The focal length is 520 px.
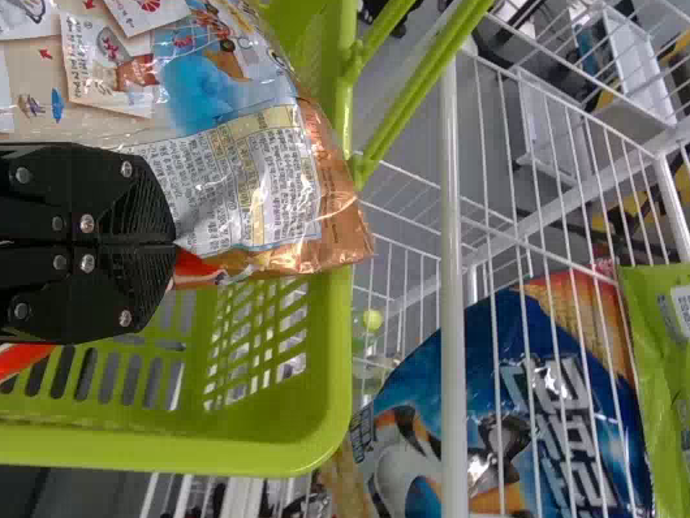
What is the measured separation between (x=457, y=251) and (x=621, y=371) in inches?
5.80

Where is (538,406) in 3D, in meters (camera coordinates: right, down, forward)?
(0.130, 0.099, 0.346)

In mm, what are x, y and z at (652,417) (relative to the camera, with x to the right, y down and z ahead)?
(180, 93, 300)

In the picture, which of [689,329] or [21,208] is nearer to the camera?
[21,208]

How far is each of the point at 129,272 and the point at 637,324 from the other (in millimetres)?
304

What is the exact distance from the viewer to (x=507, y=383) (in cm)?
36.2

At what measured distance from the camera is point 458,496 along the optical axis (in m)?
0.217

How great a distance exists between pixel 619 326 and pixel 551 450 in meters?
0.094

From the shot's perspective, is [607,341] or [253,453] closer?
[253,453]

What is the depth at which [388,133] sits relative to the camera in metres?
0.237

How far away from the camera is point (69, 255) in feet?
0.405

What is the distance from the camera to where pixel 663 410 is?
0.297 metres

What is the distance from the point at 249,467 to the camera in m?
0.208

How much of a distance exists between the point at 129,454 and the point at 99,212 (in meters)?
0.104

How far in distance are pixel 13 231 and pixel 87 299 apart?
0.031 meters

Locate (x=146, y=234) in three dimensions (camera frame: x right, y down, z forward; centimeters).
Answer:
(-6.1, -0.7, 15.7)

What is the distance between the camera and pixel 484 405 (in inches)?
14.23

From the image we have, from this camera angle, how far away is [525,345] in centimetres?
36.2

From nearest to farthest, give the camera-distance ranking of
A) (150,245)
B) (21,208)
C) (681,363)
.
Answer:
(21,208), (150,245), (681,363)

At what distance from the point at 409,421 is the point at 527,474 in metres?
0.113

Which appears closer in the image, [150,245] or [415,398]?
[150,245]

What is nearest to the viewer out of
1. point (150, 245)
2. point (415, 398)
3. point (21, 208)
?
point (21, 208)

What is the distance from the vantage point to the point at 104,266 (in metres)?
0.139
